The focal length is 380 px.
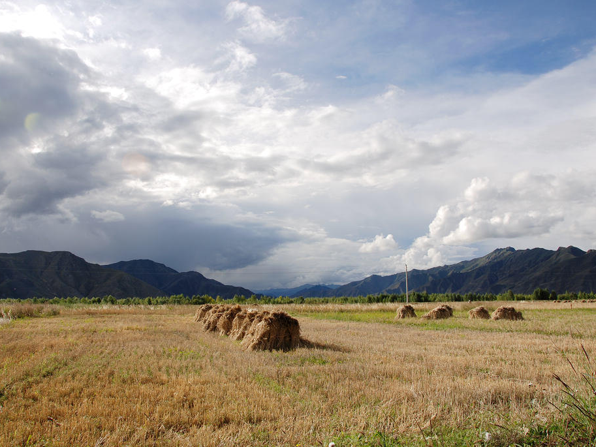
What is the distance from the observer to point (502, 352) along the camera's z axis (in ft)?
53.8

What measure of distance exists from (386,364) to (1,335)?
68.9 feet

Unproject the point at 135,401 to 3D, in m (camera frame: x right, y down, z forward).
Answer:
(-3.89, 4.29, 9.05)

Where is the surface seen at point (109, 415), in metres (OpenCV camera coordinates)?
(-4.08, 4.18, 8.19)

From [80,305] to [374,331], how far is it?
159 feet

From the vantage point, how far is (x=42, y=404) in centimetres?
884

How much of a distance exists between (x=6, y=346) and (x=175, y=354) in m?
7.69

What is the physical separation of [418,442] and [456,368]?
6.87 metres

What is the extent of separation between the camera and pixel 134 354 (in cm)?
1543

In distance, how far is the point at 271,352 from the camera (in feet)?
52.9

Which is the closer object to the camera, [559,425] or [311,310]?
[559,425]

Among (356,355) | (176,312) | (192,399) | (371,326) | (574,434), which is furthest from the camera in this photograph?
(176,312)

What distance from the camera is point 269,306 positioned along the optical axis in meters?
60.1

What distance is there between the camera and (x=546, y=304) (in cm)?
6803

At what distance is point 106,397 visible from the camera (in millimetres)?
9338

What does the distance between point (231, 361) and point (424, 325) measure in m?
22.3

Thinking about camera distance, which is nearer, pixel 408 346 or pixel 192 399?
pixel 192 399

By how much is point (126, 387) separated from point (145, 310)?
45030mm

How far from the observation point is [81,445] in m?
6.80

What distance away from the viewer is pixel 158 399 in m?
9.25

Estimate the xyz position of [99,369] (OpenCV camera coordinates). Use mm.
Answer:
(-6485, 4809, 12365)

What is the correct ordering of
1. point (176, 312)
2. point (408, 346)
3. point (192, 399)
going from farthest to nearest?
point (176, 312) > point (408, 346) > point (192, 399)
